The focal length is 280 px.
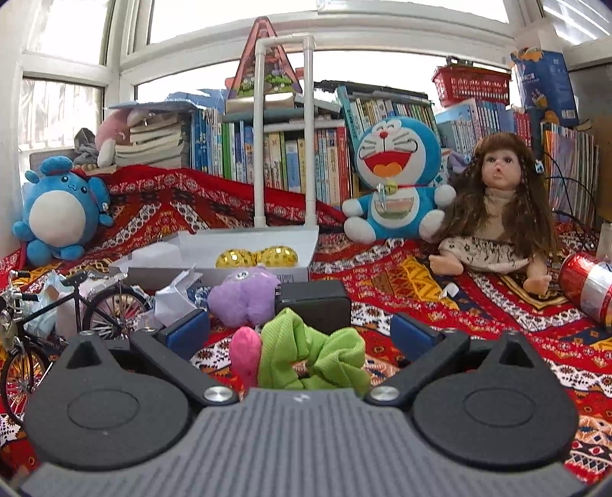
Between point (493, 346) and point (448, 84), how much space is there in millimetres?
719

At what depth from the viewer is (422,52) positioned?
2.111 ft

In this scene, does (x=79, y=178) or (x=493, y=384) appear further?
(x=79, y=178)

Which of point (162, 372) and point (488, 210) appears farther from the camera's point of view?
point (488, 210)

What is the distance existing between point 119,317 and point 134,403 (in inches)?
7.77

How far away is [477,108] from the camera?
531mm

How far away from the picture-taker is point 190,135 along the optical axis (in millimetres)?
574

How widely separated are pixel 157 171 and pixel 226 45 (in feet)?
1.535

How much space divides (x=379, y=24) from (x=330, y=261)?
696 mm

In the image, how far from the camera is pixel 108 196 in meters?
0.555

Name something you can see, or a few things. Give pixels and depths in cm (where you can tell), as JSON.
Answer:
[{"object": "bright green fabric toy", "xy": [321, 356]}, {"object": "black box", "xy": [314, 302], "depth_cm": 24.3}, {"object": "purple plush", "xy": [245, 294], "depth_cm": 27.4}, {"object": "model bicycle", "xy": [57, 317]}, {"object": "white box", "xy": [245, 239], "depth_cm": 54.1}]

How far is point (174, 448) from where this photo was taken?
0.123ft

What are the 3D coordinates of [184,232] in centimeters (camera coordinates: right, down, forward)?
(-24.6, -2.3, 55.9)

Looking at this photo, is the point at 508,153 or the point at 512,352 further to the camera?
the point at 508,153

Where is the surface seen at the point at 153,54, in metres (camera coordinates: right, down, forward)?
(-0.486, -0.622, 0.687)

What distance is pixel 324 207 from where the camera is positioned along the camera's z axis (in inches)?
23.55

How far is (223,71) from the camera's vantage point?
0.738 m

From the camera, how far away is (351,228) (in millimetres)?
517
